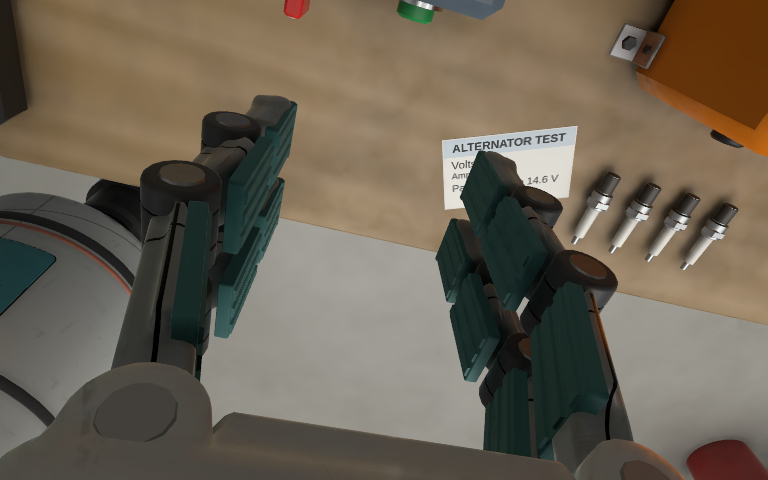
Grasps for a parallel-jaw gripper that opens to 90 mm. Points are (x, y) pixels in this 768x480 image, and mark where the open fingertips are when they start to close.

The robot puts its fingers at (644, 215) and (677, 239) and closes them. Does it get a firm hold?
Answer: Yes

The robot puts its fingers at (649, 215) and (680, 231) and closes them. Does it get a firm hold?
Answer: Yes

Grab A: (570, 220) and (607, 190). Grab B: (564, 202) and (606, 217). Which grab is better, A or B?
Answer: B

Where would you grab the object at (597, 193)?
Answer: [[569, 197], [606, 213]]

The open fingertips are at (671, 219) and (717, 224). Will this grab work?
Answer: No

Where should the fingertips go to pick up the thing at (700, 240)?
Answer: [[682, 227], [727, 232]]

